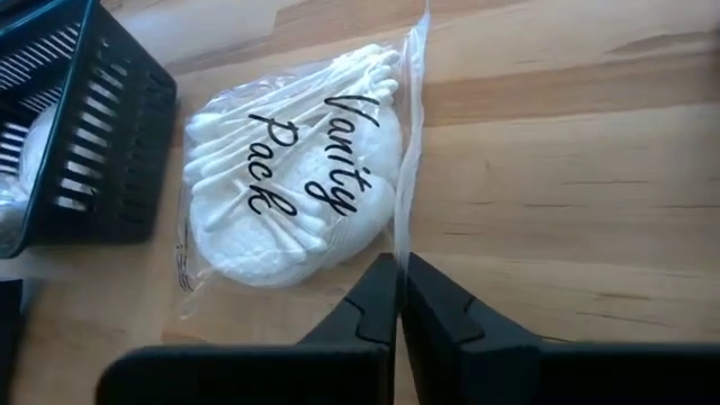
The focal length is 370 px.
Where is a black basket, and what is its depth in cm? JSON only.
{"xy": [75, 63], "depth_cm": 13.5}
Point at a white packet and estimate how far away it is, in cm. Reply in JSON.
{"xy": [304, 140], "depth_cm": 12.0}
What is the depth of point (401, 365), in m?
0.11
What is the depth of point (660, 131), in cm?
9.3
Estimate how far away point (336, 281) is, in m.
0.12
